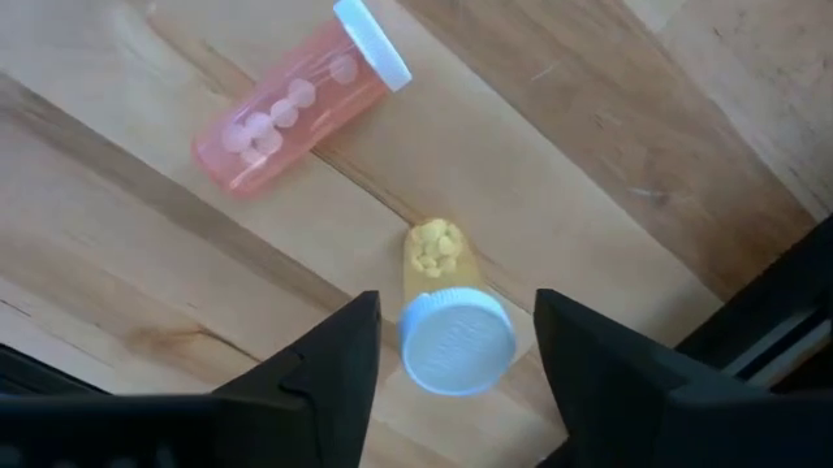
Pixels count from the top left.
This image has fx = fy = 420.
### What is the fingertip distance to the upright yellow bottle at pixel x=447, y=310? (in m)
0.014 metres.

